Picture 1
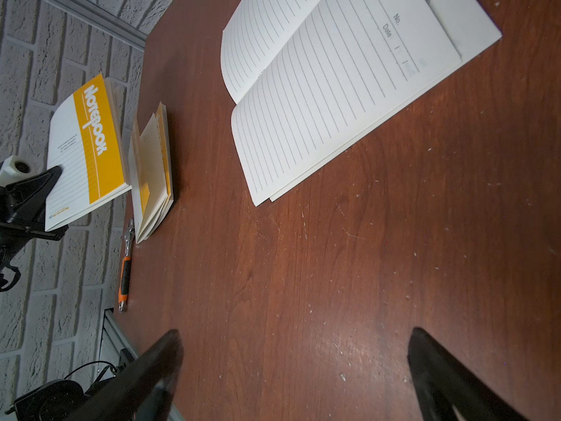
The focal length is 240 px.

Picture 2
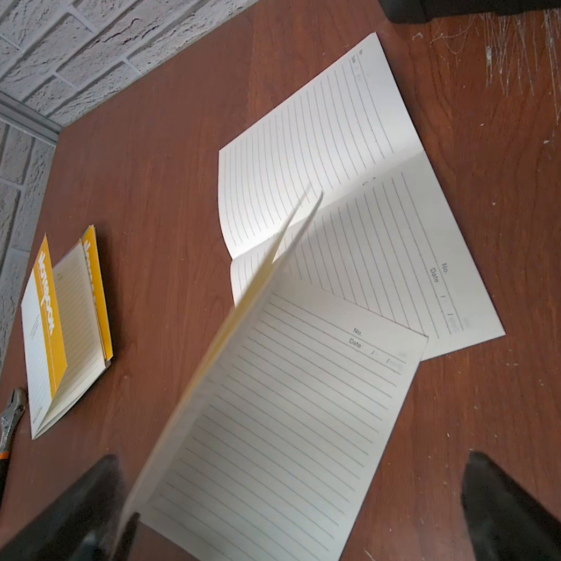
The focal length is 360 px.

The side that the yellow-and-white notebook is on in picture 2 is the left.
